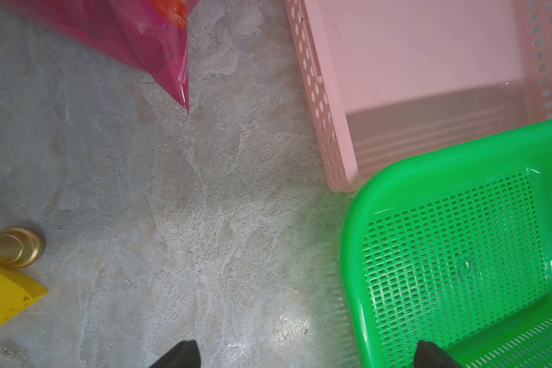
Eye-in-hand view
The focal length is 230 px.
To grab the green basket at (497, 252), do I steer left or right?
Right
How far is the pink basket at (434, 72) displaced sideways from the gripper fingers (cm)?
15.1 centimeters right
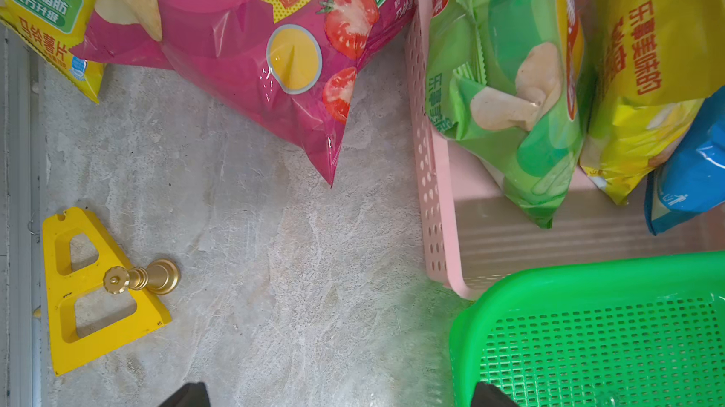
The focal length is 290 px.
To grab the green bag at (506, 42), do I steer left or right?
Right
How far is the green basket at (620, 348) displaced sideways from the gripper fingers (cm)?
27.4 centimeters right
